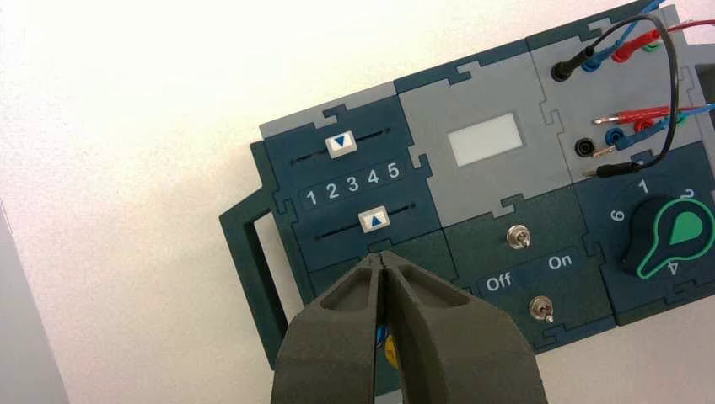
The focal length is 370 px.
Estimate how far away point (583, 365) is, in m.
0.352
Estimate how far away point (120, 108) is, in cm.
34.7
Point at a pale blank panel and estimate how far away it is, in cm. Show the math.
Location: (486, 139)
Opposite edges: (453, 150), (517, 129)
Apparent size = √((517 − 453)² + (150 − 129)²) = 67 px
True size ≈ 4.9 cm
Depth = focal length × true size / apparent size = 370 × 4.9 / 67 = 27.1 cm
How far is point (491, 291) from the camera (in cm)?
26.4
